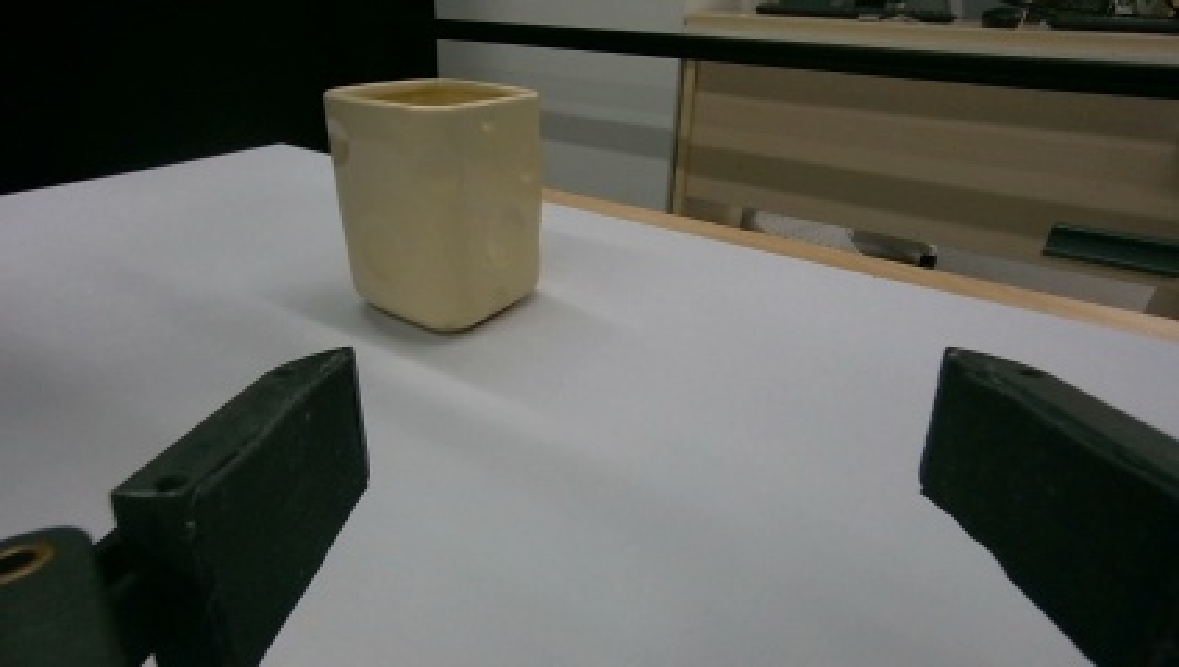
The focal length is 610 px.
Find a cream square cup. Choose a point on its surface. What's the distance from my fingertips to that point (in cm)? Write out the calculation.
Where the fingertips would meet: at (636, 368), depth ~ 11.2 cm
Cream square cup: at (435, 137), depth ~ 24.9 cm
Forward = object depth - fingertip depth = 24.9 - 11.2 = 13.7 cm
Right of the fingertips ~ -7.2 cm
Down from the fingertips ~ -8.7 cm
Straight-line distance = sqrt(forward**2 + right**2 + down**2) = sqrt(13.7**2 + (-7.2)**2 + (-8.7)**2) = 17.8 cm
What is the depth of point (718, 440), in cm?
23.8
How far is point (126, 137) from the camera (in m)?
0.922
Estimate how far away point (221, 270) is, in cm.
36.3
